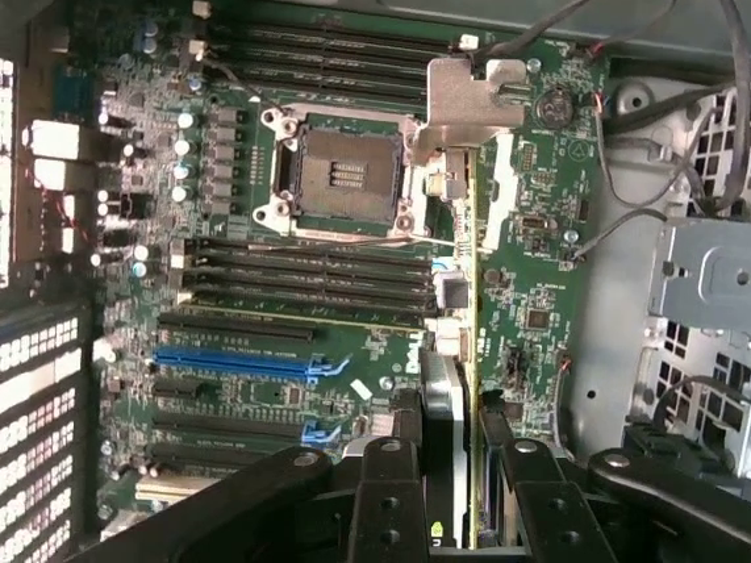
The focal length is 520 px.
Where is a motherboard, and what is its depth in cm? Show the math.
Location: (293, 250)
Opposite edges: (91, 251), (580, 297)
Span in the image = √((580 − 91)² + (297 − 251)²) = 491 px
Real span ≈ 28.7 cm
Depth = focal length × real span ÷ span in the image = 520 × 28.7 ÷ 491 = 30.4 cm
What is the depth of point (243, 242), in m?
0.30
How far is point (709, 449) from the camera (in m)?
0.27
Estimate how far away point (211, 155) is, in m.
0.29
